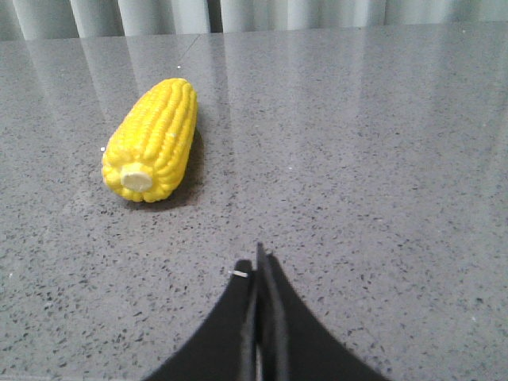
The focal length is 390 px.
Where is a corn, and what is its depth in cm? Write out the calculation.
Location: (152, 140)
Opposite edges: (119, 125), (189, 152)
Apparent size = √((189 − 119)² + (152 − 125)²) = 75 px
True size ≈ 4.8 cm
Distance from the camera = focal length × true size / apparent size = 390 × 4.8 / 75 = 25.0 cm
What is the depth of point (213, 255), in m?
0.21
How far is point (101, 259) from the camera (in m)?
0.21
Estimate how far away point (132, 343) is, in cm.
16.8
